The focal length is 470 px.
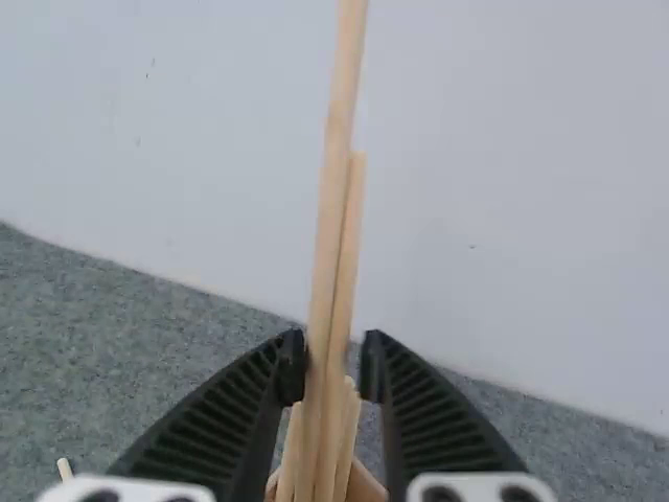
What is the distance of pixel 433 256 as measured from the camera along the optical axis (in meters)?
0.366

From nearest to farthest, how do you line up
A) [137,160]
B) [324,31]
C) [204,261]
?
[324,31] → [137,160] → [204,261]

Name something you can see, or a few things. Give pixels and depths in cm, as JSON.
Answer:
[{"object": "wall", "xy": [503, 157], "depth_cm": 31.2}]

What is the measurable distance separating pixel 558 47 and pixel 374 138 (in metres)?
0.119

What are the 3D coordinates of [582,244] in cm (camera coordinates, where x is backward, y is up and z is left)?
(-34.0, 0.5, -17.1)

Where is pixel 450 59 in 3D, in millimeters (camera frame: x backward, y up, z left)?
(-282, 115, -62)

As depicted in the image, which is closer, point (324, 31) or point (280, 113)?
point (324, 31)

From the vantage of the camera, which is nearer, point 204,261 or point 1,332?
point 1,332

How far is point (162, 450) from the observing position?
82mm

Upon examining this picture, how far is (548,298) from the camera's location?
14.66 inches

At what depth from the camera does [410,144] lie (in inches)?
12.47

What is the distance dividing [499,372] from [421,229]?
16.7 centimetres

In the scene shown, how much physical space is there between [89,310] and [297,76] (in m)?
0.240

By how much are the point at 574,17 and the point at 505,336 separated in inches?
9.69

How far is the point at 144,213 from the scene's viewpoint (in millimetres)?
387

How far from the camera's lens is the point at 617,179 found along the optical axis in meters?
0.309

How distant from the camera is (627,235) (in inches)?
13.03

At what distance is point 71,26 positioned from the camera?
1.007 feet
